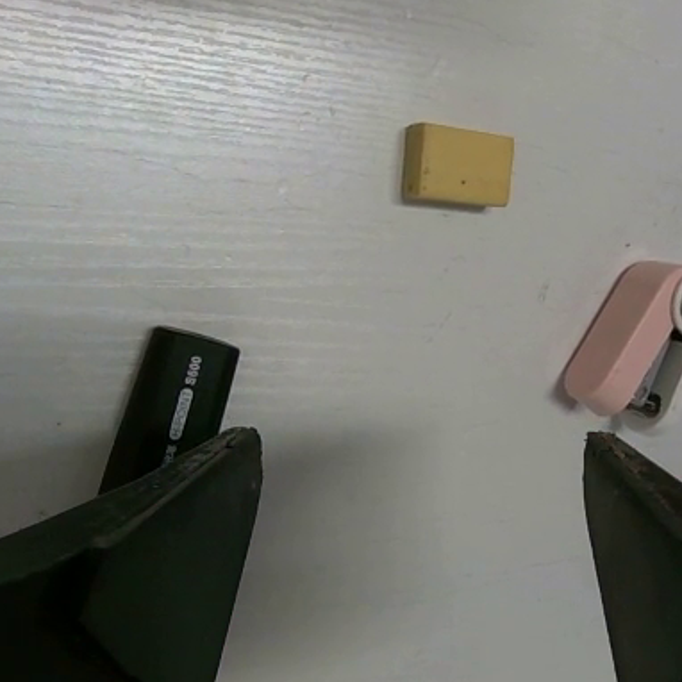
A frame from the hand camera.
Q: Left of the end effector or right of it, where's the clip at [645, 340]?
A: right
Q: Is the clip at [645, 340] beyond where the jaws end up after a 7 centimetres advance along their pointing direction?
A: yes
